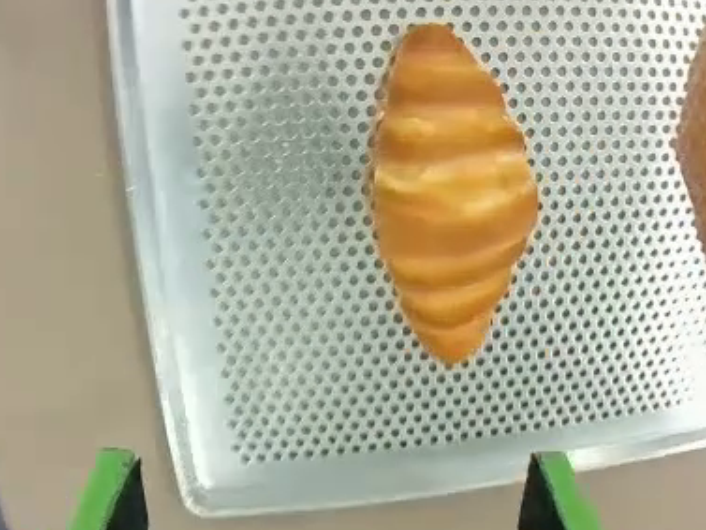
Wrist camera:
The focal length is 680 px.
[request] Measure longest side of the croissant at x=454, y=182. A rough figure will do.
[reply] 6 inches
[request] Could a parallel gripper set to 1 inch close around the croissant at x=454, y=182? True or false?
[reply] false
